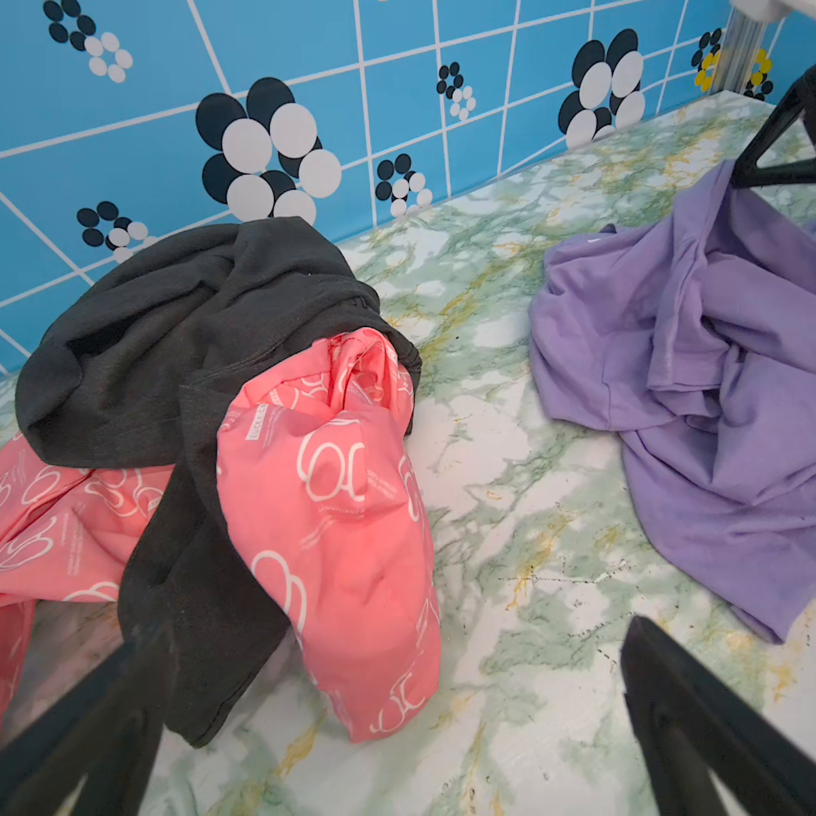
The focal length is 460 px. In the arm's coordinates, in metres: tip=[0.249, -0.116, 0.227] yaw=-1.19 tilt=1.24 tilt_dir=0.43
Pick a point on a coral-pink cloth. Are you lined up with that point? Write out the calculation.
Coral-pink cloth: pixel (328, 522)
Spot straight below the gripper: (450, 773)
Gap right in the image ~ -0.038 m
Gap up in the image ~ 0.068 m
Image right, in the arm's axes = (cos(yaw), sin(yaw)) = (cos(-1.19), sin(-1.19)) = (0.372, -0.928)
Image up, in the arm's axes = (-sin(yaw), cos(yaw)) = (0.928, 0.372)
Move = gap right * image right + gap up * image up = -0.038 * (0.372, -0.928) + 0.068 * (0.928, 0.372) = (0.049, 0.061) m
New position = tip + move = (0.249, -0.116) + (0.049, 0.061) = (0.298, -0.055) m
Length of the move = sqrt(0.049**2 + 0.061**2) = 0.078 m
Lined up (within 0.02 m)? 0.078 >= 0.02, so no
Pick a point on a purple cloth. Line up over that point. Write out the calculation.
Purple cloth: pixel (772, 352)
Spot straight below the gripper: (450, 773)
Gap right in the image ~ 0.257 m
Gap up in the image ~ 0.212 m
Image right, in the arm's axes = (cos(yaw), sin(yaw)) = (cos(-1.19), sin(-1.19)) = (0.372, -0.928)
Image up, in the arm's axes = (-sin(yaw), cos(yaw)) = (0.928, 0.372)
Move = gap right * image right + gap up * image up = 0.257 * (0.372, -0.928) + 0.212 * (0.928, 0.372) = (0.292, -0.160) m
New position = tip + move = (0.249, -0.116) + (0.292, -0.160) = (0.541, -0.276) m
Length of the move = sqrt(0.292**2 + (-0.160)**2) = 0.333 m
Already lined up (within 0.02 m)? 0.333 >= 0.02, so no
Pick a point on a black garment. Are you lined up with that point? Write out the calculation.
Black garment: pixel (219, 301)
Spot straight below the gripper: (450, 773)
Gap right in the image ~ -0.143 m
Gap up in the image ~ 0.256 m
Image right, in the arm's axes = (cos(yaw), sin(yaw)) = (cos(-1.19), sin(-1.19)) = (0.372, -0.928)
Image up, in the arm's axes = (-sin(yaw), cos(yaw)) = (0.928, 0.372)
Move = gap right * image right + gap up * image up = -0.143 * (0.372, -0.928) + 0.256 * (0.928, 0.372) = (0.184, 0.228) m
New position = tip + move = (0.249, -0.116) + (0.184, 0.228) = (0.433, 0.112) m
Length of the move = sqrt(0.184**2 + 0.228**2) = 0.293 m
Lined up (within 0.02 m)? 0.293 >= 0.02, so no
